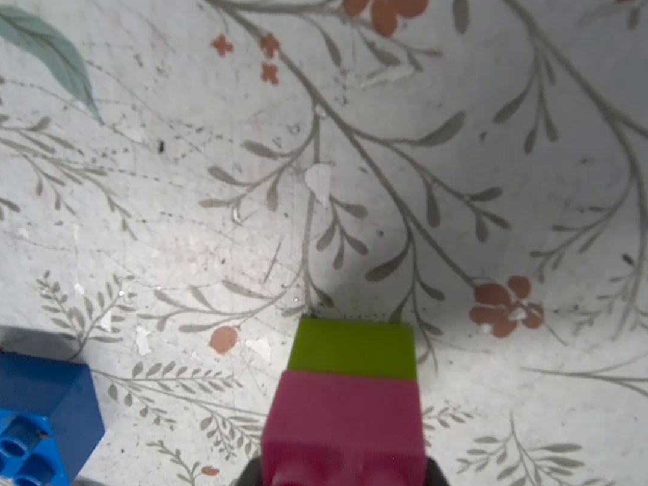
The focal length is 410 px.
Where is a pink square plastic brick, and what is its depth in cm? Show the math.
Pixel: (342, 443)
Edge pixels: (262, 472), (422, 485)
Size in pixels = sqrt((422 - 262)^2 + (485 - 472)^2) = 161 px
Actual size: about 3.1 cm
Distance from the camera = focal length * actual size / size in pixels = 410 * 3.1 / 161 = 7.9 cm
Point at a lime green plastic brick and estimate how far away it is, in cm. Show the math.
Pixel: (342, 348)
Edge pixels: (294, 342), (415, 353)
Size in pixels = sqrt((415 - 294)^2 + (353 - 342)^2) = 121 px
Actual size: about 3.0 cm
Distance from the camera = focal length * actual size / size in pixels = 410 * 3.0 / 121 = 10.2 cm
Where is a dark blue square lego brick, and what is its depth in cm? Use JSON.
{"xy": [24, 426], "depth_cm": 11.5}
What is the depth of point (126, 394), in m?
0.134
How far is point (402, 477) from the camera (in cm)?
7.6
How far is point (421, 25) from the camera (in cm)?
7.9
